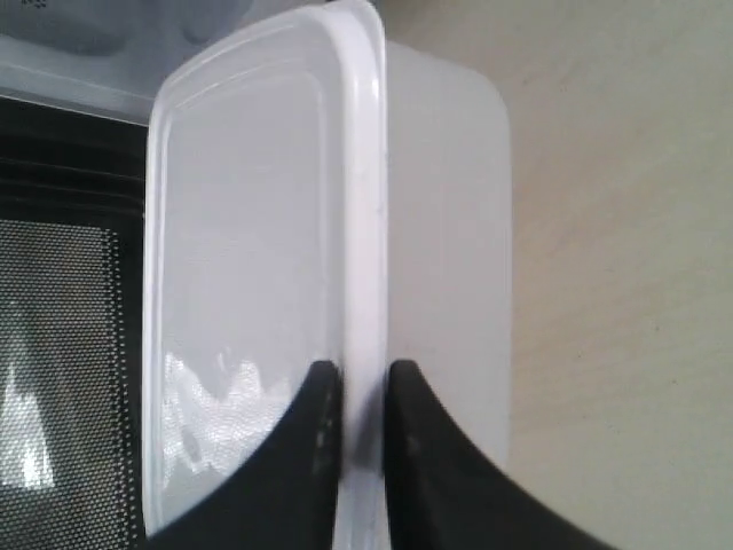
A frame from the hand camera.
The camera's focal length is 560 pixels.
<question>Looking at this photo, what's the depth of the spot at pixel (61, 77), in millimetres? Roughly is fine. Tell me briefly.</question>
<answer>Roughly 315 mm from the viewpoint.</answer>
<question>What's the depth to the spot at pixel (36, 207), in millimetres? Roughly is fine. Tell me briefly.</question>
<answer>Roughly 298 mm.</answer>
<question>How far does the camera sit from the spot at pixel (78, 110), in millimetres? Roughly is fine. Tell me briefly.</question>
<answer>323 mm.</answer>
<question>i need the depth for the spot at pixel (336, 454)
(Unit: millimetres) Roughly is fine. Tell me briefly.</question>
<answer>I'd say 105 mm.</answer>
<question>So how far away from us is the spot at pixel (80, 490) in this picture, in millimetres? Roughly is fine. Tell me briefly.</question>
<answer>Somewhere near 268 mm.</answer>
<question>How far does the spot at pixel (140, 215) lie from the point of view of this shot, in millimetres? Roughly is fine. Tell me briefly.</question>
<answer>Roughly 331 mm from the viewpoint.</answer>
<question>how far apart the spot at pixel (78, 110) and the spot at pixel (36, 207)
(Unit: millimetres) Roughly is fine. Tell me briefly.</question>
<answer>Around 63 mm, point to point.</answer>
